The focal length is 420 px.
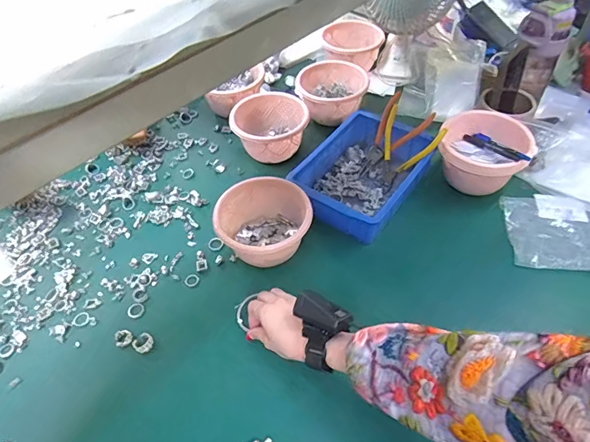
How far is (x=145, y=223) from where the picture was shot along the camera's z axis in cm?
76.5

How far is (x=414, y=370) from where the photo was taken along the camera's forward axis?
398mm

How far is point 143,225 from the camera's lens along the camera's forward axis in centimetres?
76.0

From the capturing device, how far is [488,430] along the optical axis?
0.335 metres

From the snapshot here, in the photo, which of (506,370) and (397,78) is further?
(397,78)

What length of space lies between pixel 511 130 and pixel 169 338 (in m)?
0.704

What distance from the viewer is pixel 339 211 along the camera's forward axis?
68.5 centimetres

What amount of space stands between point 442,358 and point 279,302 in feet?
0.776

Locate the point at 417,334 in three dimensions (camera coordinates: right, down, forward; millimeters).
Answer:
(133, 123, 456)

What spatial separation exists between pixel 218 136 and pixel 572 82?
859 mm

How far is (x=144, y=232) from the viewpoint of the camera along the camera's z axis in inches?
29.68

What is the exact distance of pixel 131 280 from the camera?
2.243 feet

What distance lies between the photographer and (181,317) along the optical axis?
63.3cm

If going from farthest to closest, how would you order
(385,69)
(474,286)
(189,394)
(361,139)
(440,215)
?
1. (385,69)
2. (361,139)
3. (440,215)
4. (474,286)
5. (189,394)

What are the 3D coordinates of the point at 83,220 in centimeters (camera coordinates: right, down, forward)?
(-38.9, -0.1, 77.4)

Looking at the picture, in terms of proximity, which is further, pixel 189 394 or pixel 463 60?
pixel 463 60

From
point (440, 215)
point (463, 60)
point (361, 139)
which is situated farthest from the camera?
point (463, 60)

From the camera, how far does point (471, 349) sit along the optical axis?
0.371m

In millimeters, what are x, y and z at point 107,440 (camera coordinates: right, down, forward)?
(-234, 275, 528)

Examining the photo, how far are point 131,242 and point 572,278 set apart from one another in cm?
72.4

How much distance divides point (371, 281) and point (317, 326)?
0.780ft

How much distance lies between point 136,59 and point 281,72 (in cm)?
99.1
